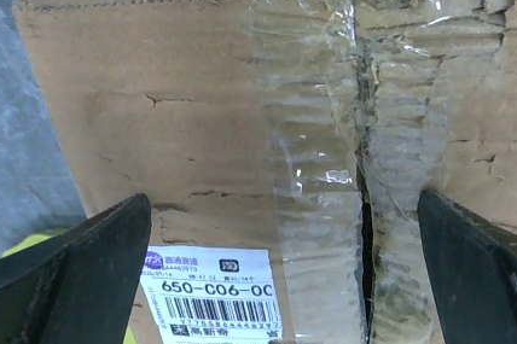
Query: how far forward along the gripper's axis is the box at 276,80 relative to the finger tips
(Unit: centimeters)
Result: 1.0 cm.
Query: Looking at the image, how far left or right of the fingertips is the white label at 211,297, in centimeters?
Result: Left: 2.6 cm.
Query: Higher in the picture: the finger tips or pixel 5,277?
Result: The finger tips.
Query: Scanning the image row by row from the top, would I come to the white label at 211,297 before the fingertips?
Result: No.
